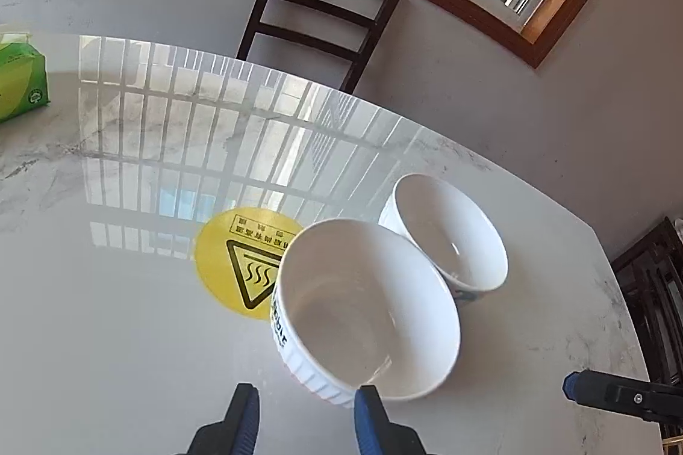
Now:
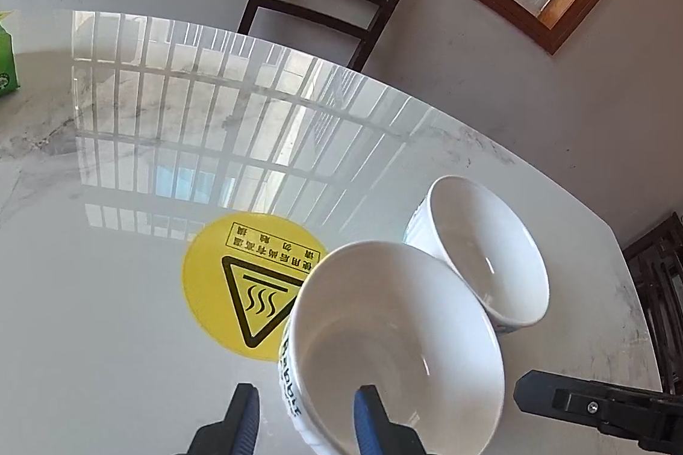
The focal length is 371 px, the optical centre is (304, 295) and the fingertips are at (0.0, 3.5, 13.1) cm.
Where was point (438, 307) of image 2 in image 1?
[401, 275]
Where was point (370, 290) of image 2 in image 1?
[342, 262]
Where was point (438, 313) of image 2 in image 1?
[402, 280]
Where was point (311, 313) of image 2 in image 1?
[294, 280]
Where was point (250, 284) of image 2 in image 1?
[249, 261]
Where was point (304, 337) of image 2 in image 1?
[290, 300]
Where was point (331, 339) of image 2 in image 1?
[313, 302]
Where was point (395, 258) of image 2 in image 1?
[361, 234]
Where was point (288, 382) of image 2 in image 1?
[282, 335]
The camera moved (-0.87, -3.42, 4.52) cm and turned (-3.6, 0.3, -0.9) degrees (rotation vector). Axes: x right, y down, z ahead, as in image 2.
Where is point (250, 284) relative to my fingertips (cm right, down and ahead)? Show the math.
In image 1: (249, 261)
Lens distortion: small
With the camera's turn undone = (249, 261) rotated by (3.6, -0.3, 0.9) degrees = (247, 236)
Disparity in y = 236 − 284 = -48 px
Pixels from centre = 236 − 295 = -59 px
Depth = (focal length × move down − pixels from centre × move ahead) / disparity = (371 × (-3.42) − (-59) × 4.52) / (-48) = (-1268.82 − (-266.68)) / (-48) = -1002.14 / (-48) = 20.9 cm
Right of the camera = (x − centre x) × depth / focal length = (250 − 304) × 20.9 / 371 = -3.0 cm
Down from the camera = (y − centre y) × depth / focal length = (284 − 295) × 20.9 / 371 = -0.6 cm
Offset = (right, down, depth) − fingertips = (-3.0, -0.6, 20.9) − (0.0, 3.5, 13.1) = (-3.0, -4.1, 7.8) cm
If I closed now, would that point be between the fingertips? no
